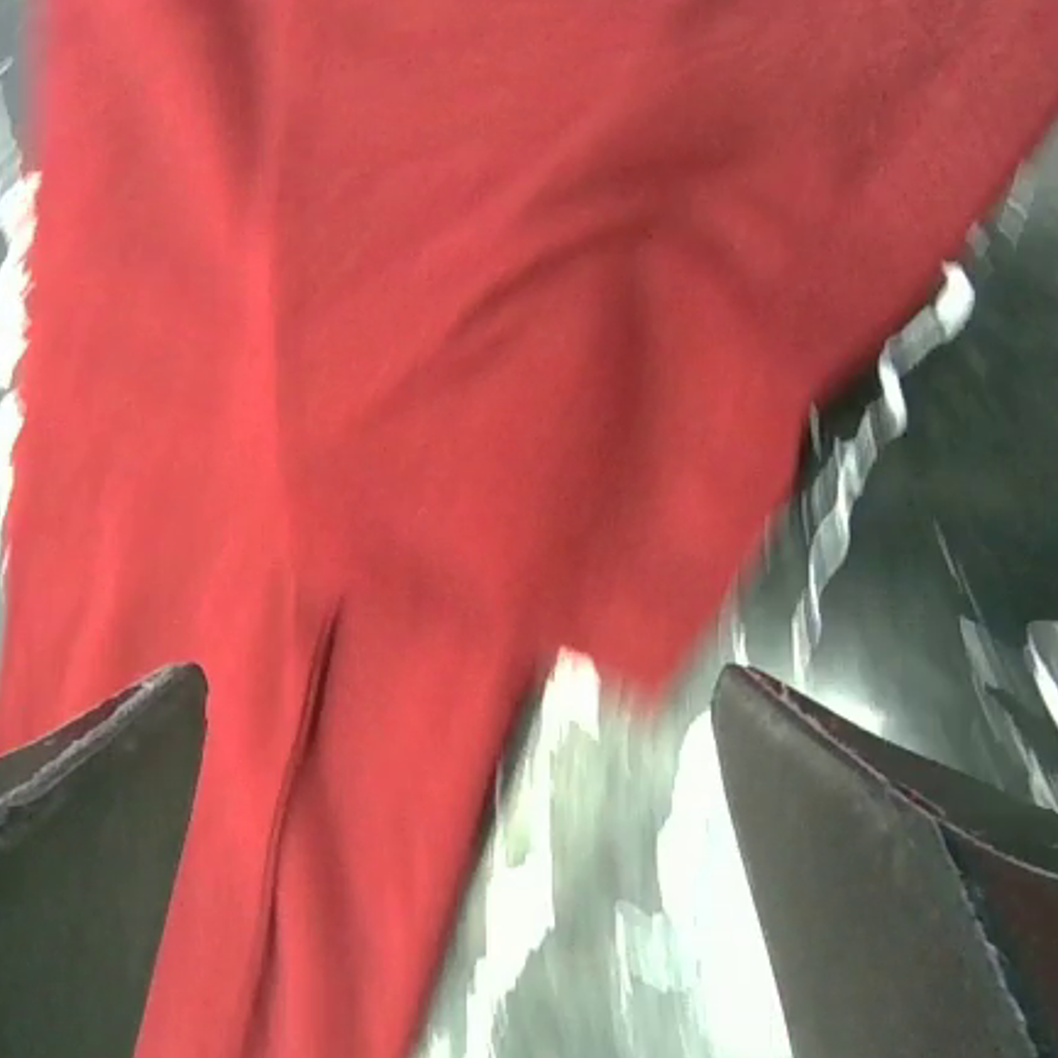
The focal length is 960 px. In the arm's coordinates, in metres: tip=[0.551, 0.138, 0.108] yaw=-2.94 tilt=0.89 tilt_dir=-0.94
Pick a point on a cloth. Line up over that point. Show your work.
Cloth: at (409, 335)
Where the gripper would land: (628, 616)
Gap right in the picture ≈ -0.054 m
Gap up in the picture ≈ 0.068 m
Picture right, in the arm's axes = (cos(yaw), sin(yaw)) = (cos(-2.94), sin(-2.94)) = (-0.980, -0.200)
Picture up, in the arm's axes = (-sin(yaw), cos(yaw)) = (0.200, -0.980)
Move = gap right · picture right + gap up · picture up = -0.054 · (-0.980, -0.200) + 0.068 · (0.200, -0.980) = (0.067, -0.056) m
Target = tip + move = (0.551, 0.138) + (0.067, -0.056) = (0.618, 0.082) m
Distance to move = √(0.067² + (-0.056)²) = 0.087 m
Lined up already (within 0.02 m)? 0.087 ≥ 0.02, so no
